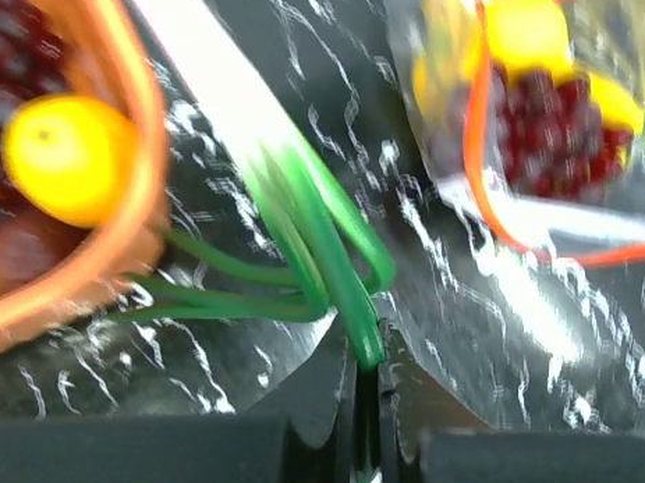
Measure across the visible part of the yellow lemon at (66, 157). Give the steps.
Physical size: about 6.1 cm
Edge pixels: (38, 207), (99, 100)
Size in pixels = sqrt((99 - 38)^2 + (207 - 100)^2) = 123 px
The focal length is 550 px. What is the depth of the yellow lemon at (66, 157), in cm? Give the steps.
Distance = focal length * physical size / size in pixels = 550 * 6.1 / 123 = 27.3 cm
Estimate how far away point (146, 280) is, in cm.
36.4
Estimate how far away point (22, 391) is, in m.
0.34
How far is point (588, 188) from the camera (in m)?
0.36
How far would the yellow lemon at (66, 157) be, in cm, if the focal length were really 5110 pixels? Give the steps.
Distance = focal length * physical size / size in pixels = 5110 * 6.1 / 123 = 253.4 cm
